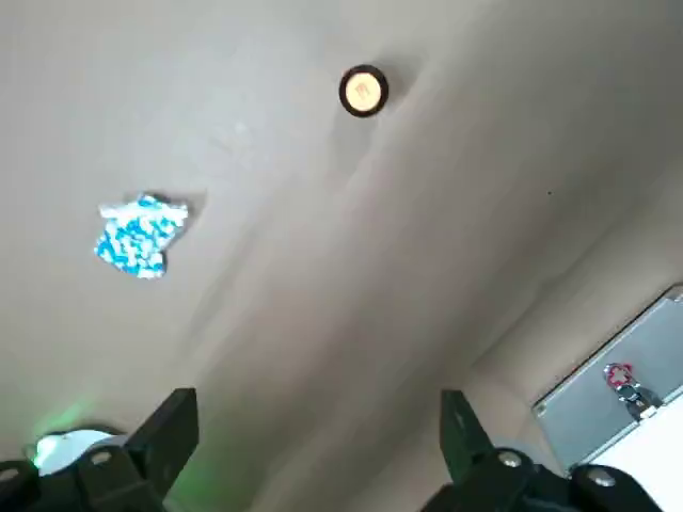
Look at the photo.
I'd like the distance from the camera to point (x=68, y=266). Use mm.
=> Roughly 531 mm from the viewpoint.
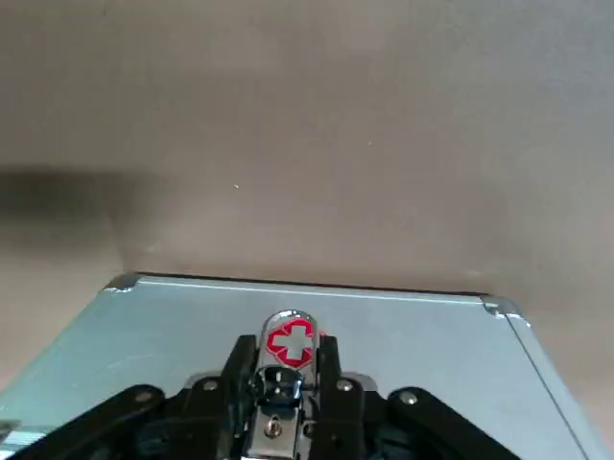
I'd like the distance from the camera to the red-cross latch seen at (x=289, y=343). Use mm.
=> Roughly 155 mm from the viewpoint.
